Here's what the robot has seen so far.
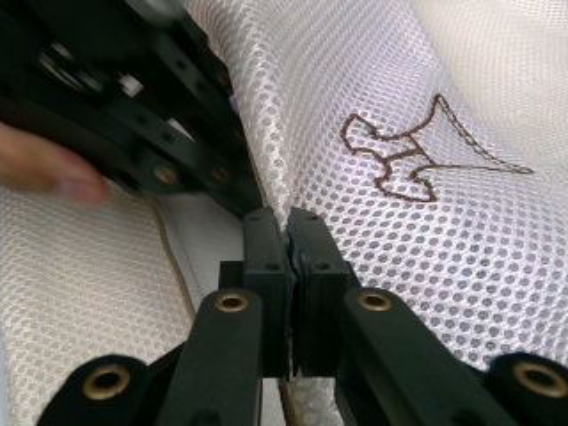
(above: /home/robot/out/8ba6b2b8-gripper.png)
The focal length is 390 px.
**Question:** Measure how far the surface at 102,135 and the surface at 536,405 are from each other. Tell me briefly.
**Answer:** 4.4 inches

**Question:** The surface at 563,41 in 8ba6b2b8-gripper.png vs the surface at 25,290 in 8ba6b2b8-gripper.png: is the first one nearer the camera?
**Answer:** no

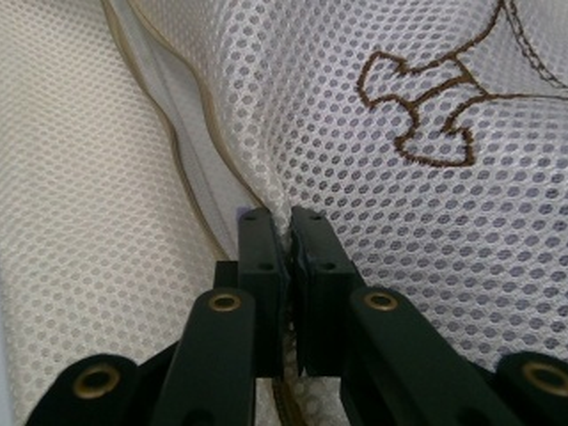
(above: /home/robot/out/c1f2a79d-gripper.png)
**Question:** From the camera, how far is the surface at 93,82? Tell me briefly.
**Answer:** Maybe 6.7 inches.

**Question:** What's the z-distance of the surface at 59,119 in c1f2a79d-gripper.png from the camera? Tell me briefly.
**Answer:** Estimated at 6.4 inches.

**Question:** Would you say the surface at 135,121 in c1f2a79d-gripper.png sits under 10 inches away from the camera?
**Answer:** yes

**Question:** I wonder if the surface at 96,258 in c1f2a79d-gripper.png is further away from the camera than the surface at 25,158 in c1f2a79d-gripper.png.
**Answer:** no

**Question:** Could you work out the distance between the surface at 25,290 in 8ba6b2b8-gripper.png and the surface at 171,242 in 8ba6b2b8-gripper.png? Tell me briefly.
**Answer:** 2.7 inches

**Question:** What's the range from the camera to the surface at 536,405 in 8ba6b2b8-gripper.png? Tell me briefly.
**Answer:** Roughly 2.0 inches from the viewpoint.

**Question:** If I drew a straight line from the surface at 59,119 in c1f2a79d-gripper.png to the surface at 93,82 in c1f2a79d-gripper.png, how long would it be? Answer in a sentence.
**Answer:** It's about 0.9 inches.

